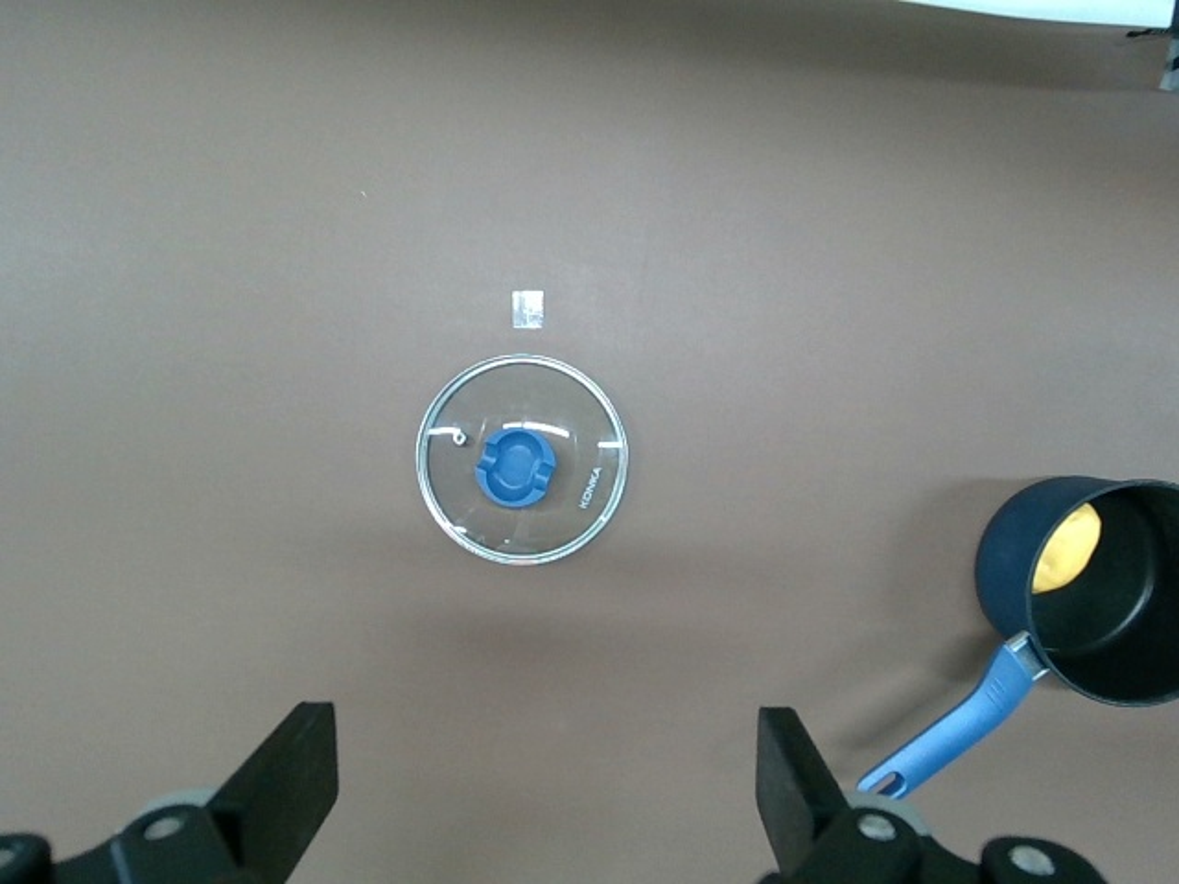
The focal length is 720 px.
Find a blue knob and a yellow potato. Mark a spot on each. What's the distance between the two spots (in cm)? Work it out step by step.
Blue knob: pixel (518, 461), depth ≈ 53.8 cm
Yellow potato: pixel (1071, 547), depth ≈ 55.0 cm
Gap across the image ≈ 43.3 cm
Depth gap = 55.0 - 53.8 = 1.2 cm
Distance = √(gap across the image² + depth gap²) = √(43.3² + 1.2²) = 43.3 cm
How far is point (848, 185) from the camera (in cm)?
57.4
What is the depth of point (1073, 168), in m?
0.57
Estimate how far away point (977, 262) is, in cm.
58.0
